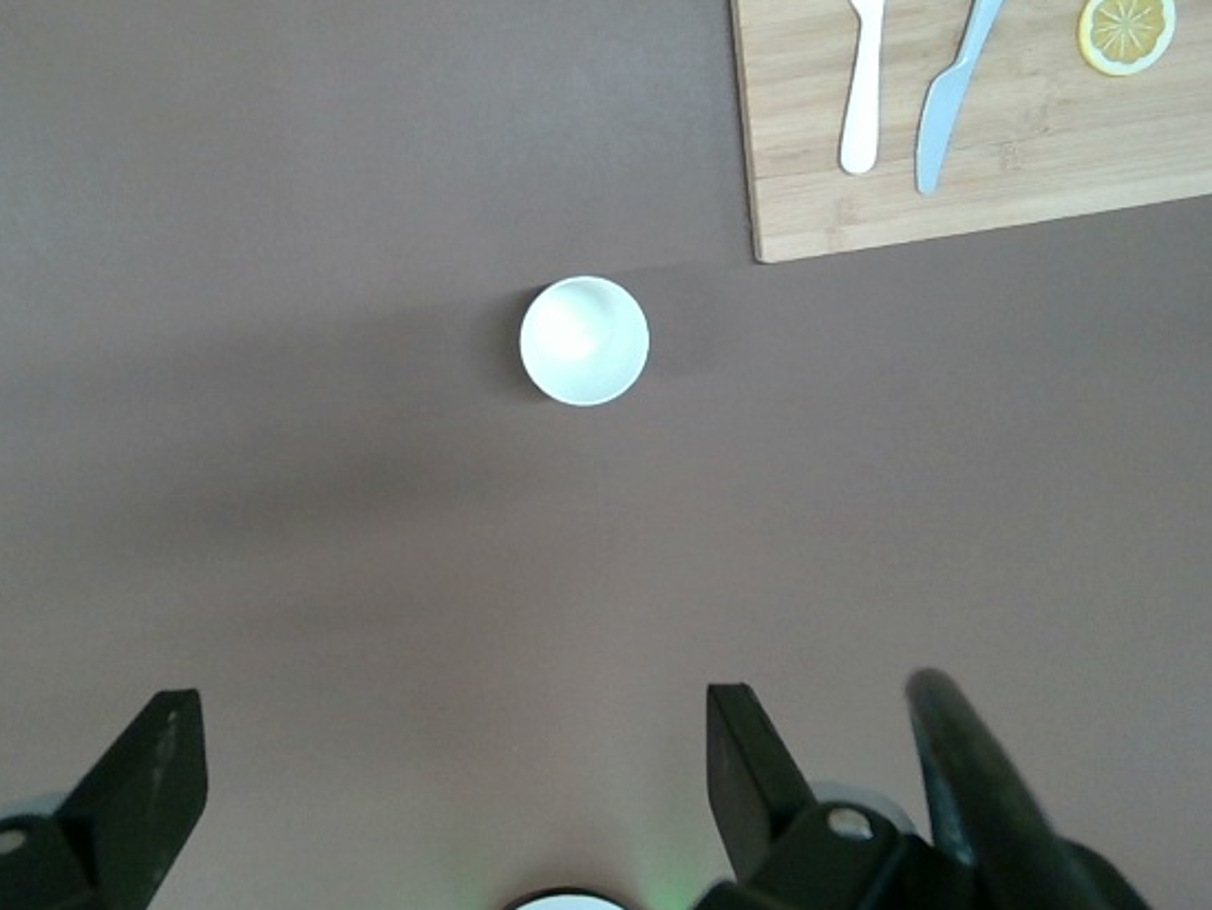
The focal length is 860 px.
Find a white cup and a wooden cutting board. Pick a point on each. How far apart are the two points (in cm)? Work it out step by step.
White cup: pixel (581, 330), depth ≈ 56.3 cm
Wooden cutting board: pixel (1058, 140), depth ≈ 54.7 cm
Difference across the image ≈ 33.1 cm
Depth difference = 56.3 - 54.7 = 1.6 cm
Straight-line distance = √(difference across the image² + depth difference²) = √(33.1² + 1.6²) = 33.1 cm
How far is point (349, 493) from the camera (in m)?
0.607
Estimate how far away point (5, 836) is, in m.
0.103
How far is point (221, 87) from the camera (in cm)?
54.5
